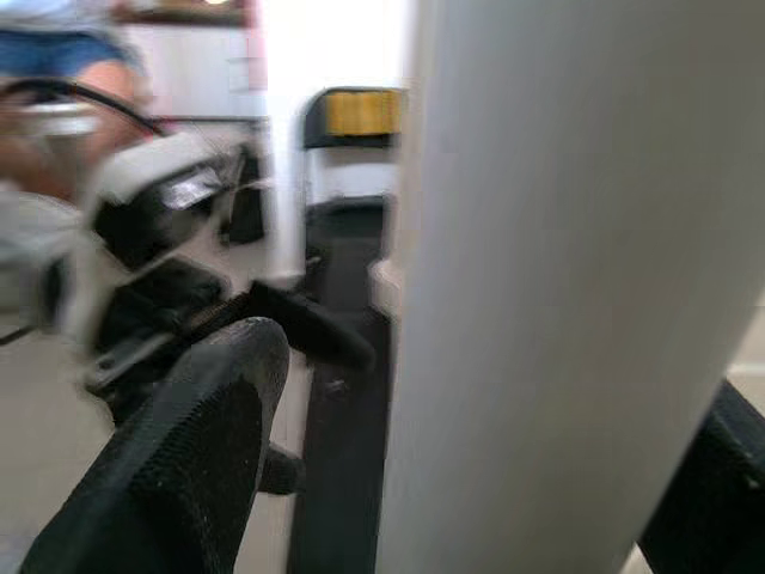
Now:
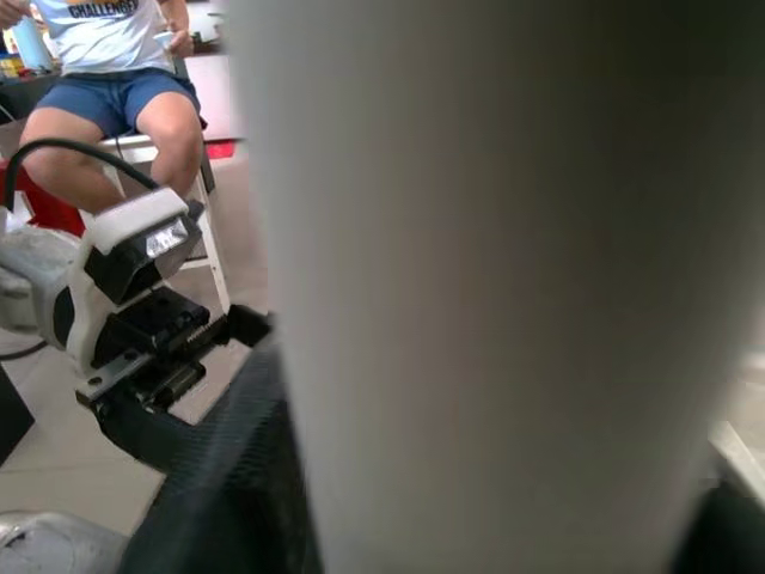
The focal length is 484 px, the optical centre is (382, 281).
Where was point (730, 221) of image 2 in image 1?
out of view
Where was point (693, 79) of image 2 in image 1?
out of view
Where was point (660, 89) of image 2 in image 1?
out of view
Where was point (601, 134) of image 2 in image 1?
out of view
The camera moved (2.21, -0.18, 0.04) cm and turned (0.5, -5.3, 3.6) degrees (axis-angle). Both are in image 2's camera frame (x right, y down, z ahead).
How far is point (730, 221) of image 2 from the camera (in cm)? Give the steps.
Same point in image 1: out of view, so can't triangulate
Depth by eye ≈ 4.7 cm
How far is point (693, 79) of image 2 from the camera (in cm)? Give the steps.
Same point in image 1: out of view, so can't triangulate
Depth by eye ≈ 4.2 cm
